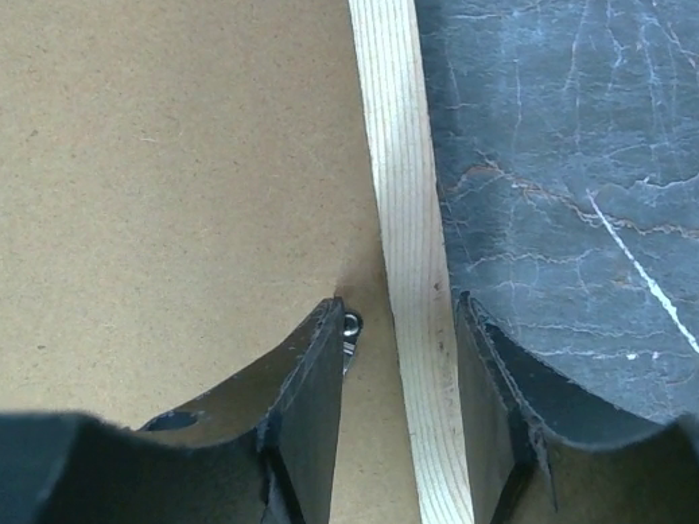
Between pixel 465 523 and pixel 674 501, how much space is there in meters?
0.15

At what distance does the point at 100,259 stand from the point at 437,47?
0.348ft

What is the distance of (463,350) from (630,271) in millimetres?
67

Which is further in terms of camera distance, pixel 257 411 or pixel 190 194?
pixel 190 194

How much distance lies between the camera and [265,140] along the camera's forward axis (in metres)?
0.15

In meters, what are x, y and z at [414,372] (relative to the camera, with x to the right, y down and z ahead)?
(0.019, 0.031, 0.166)

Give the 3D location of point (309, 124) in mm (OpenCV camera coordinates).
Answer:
(-10, -36, 154)

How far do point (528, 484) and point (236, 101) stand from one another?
123 mm

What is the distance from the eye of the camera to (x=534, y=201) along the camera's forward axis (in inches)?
6.17

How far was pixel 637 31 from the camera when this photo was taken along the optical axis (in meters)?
0.15

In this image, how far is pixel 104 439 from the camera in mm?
38

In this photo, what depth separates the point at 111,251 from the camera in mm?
162

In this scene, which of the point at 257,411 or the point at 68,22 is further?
the point at 68,22

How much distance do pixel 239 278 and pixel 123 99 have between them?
2.16 inches

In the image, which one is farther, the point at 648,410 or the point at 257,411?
the point at 648,410

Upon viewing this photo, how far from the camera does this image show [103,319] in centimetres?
16.6

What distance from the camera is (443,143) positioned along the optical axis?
15.5 cm

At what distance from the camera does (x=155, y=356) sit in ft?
0.55

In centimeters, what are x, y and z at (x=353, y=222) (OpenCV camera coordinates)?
(0.1, -1.1, 15.9)

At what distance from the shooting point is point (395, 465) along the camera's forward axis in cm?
17.2

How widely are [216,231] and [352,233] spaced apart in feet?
0.12
